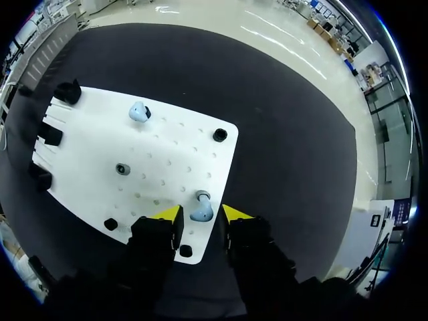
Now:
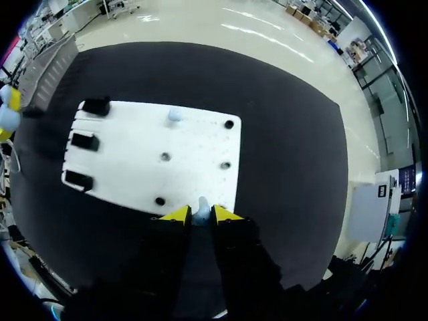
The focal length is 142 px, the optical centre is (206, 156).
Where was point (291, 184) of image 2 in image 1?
[289, 222]
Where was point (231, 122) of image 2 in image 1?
[223, 132]
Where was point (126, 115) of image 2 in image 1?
[95, 106]
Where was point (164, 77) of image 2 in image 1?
[150, 62]
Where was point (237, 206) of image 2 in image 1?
[213, 244]
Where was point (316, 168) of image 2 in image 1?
[321, 202]
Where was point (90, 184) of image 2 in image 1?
[49, 183]
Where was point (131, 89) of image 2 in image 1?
[109, 74]
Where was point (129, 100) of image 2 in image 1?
[103, 87]
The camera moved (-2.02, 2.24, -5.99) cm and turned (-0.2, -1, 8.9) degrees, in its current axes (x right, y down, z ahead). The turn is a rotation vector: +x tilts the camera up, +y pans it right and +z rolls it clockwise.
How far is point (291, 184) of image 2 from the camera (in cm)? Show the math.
Same point in image 1: (289, 222)
Lens distortion: too large to triangulate
Depth by eye ≈ 21.5 cm
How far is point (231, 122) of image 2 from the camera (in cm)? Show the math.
Same point in image 1: (223, 132)
Lens distortion: small
With the camera's turn undone = (223, 132) rotated by (0.2, 1, -8.9) degrees = (222, 129)
Parallax in x = 222 - 231 = -9 px, too small to triangulate
Depth by eye ≈ 20.0 cm
